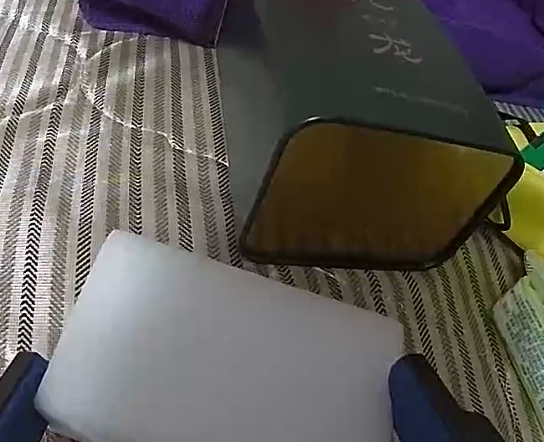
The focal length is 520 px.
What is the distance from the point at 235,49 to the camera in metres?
0.18

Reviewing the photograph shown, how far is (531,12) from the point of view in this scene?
15.86 inches

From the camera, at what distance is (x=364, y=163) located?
13.6 centimetres

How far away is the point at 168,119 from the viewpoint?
198mm

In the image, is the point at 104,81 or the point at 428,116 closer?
the point at 428,116

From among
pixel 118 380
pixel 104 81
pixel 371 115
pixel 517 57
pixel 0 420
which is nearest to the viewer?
pixel 0 420

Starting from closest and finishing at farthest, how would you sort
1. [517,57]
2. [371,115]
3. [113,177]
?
[371,115]
[113,177]
[517,57]

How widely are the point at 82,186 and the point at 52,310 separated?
0.159ft

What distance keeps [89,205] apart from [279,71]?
7.7 cm

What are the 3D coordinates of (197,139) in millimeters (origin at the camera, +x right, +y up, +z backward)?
(-28, 31, -195)

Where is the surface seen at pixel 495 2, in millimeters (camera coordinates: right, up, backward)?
(207, 196, -405)

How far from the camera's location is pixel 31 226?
150mm

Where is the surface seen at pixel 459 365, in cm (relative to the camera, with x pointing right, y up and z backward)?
(6.6, -5.0, -16.6)

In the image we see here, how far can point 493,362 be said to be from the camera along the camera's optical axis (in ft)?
0.56

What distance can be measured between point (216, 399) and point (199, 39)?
6.94 inches

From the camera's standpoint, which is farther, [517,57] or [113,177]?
[517,57]

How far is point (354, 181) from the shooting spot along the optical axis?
0.14 m

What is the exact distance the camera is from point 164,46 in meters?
0.23

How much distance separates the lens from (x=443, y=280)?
18.6 cm

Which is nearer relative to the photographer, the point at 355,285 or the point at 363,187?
the point at 363,187

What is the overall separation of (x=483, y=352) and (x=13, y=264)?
0.532 feet

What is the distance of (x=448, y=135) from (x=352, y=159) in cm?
2.7

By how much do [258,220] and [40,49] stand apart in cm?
13.5
